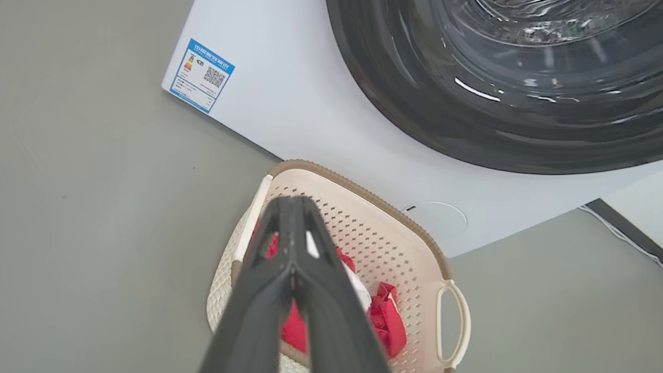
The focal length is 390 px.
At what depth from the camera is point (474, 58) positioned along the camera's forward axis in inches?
17.27

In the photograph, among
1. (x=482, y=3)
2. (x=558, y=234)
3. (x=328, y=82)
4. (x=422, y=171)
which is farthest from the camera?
(x=558, y=234)

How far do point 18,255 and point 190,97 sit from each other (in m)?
0.298

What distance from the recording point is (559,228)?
3.455 feet

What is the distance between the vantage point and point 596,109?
1.422ft

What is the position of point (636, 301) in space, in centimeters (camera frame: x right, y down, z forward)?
(81.1, 30.5, 111.0)

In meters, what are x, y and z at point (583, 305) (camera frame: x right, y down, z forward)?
(0.576, 0.271, 0.956)

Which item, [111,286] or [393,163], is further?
[393,163]

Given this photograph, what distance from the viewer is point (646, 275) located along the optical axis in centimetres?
122.0

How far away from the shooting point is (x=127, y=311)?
0.423 metres

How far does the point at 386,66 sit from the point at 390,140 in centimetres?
13.9

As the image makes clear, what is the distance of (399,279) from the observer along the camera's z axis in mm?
595

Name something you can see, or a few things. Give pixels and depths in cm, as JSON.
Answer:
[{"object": "basket", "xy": [398, 249], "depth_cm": 58.1}]

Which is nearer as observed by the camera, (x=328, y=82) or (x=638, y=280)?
(x=328, y=82)

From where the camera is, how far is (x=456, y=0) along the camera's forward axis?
0.402 meters

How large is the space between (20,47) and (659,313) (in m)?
1.603

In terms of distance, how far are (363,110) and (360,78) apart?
2.81 inches

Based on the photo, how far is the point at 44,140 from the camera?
1.462 ft
